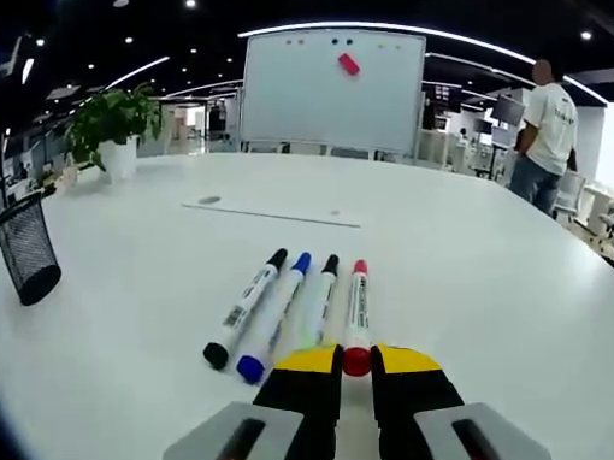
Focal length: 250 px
### How much distance separates the camera from the spot at column 249, row 176 in cm? Format: JSON
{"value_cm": 59.0}

### So is the spot at column 348, row 76 further from the camera than 300 centimeters, would you say? Format: JSON
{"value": false}

### Is the spot at column 258, row 24 or is the spot at column 362, row 59 the farther one from the camera? Format: JSON
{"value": "spot at column 258, row 24"}

### How much distance separates the camera from the spot at column 281, row 431 in cm? Format: JSON
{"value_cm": 4.7}

### The spot at column 356, row 147 — depth in cm? Format: JSON
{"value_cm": 114.6}

### Camera distance of the spot at column 365, row 45 in cm? Format: JSON
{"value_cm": 93.1}

### Can you estimate how far the spot at column 362, row 59 is from the spot at column 348, row 76 in cm? Format: JSON
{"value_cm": 10.9}

